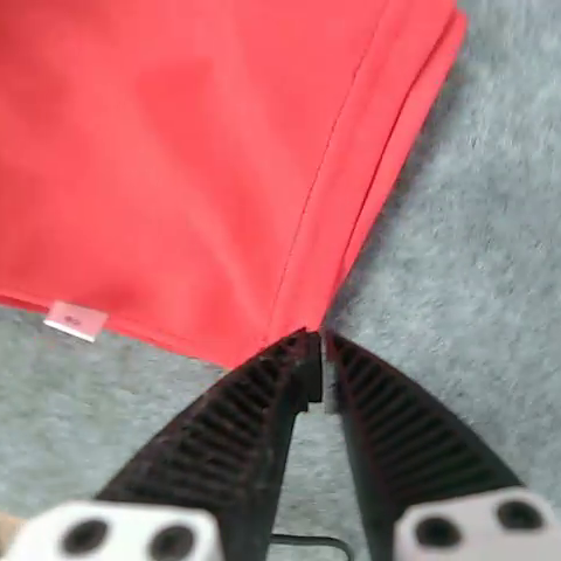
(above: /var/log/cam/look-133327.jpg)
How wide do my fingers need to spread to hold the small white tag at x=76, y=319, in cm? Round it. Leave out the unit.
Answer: 1
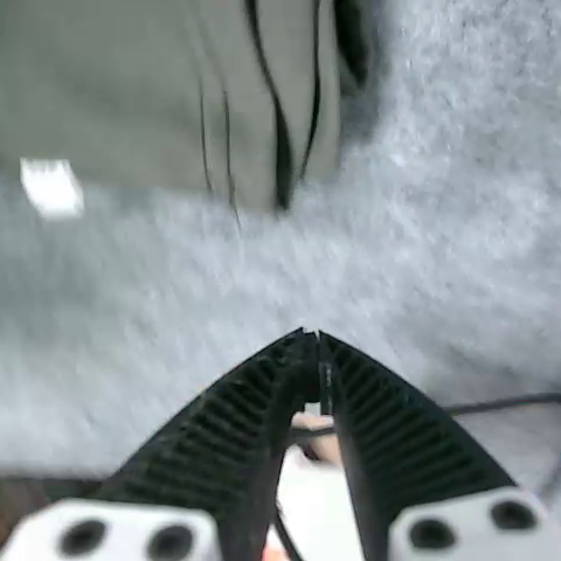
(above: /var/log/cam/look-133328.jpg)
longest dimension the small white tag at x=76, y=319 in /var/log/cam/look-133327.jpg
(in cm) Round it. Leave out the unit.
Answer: 2
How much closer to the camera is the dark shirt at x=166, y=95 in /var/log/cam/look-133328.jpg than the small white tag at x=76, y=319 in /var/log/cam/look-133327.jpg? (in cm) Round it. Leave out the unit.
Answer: 4
